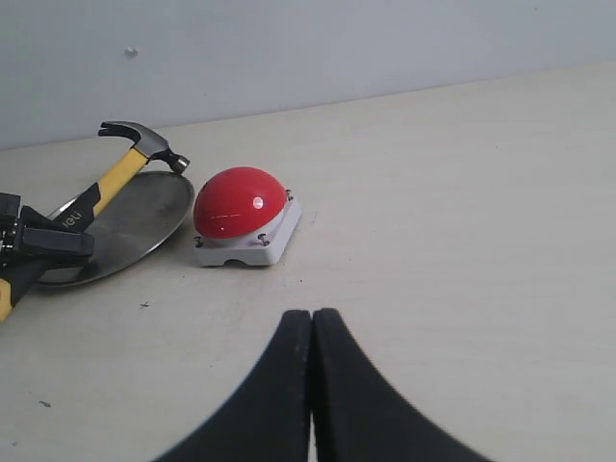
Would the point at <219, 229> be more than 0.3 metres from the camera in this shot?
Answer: Yes.
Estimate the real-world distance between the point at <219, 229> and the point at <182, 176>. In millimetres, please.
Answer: 190 millimetres.
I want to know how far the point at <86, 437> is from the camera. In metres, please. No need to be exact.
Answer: 0.34 metres.
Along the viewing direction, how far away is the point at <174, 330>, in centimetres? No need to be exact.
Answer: 41 centimetres.
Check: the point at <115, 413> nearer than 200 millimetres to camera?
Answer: No.
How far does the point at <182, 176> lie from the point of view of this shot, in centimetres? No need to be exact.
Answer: 60 centimetres.
